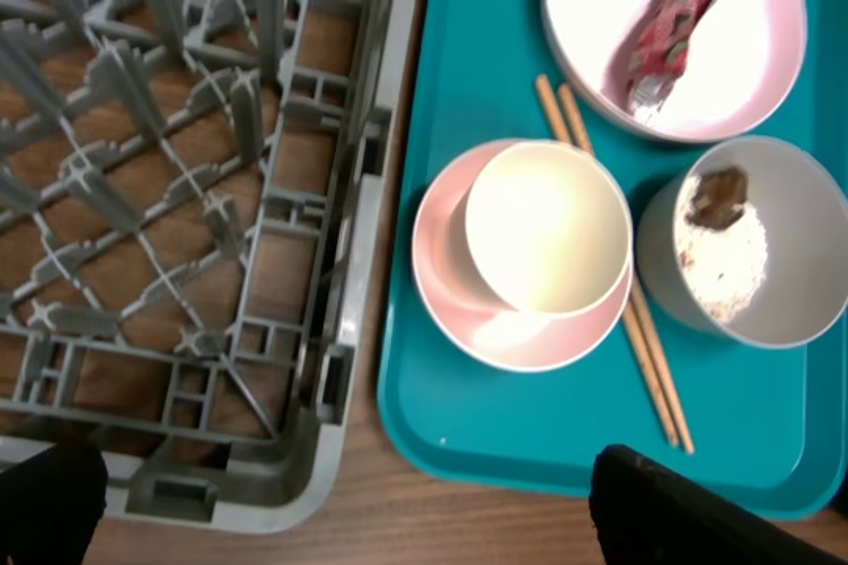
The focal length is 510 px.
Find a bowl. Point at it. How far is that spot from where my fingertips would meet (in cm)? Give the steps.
Where the fingertips would meet: pixel (345, 465), depth ≈ 9.5 cm
Bowl: pixel (800, 295), depth ≈ 30.6 cm
Ahead = object depth − fingertip depth = 30.6 − 9.5 = 21.1 cm
Right of the fingertips ≈ 27.3 cm
Down from the fingertips ≈ -2.7 cm
Straight-line distance = √(ahead² + right² + down²) = √(21.1² + 27.3² + (-2.7)²) = 34.6 cm
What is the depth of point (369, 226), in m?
0.19
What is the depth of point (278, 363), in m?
0.27
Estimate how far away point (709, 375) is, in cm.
32.0
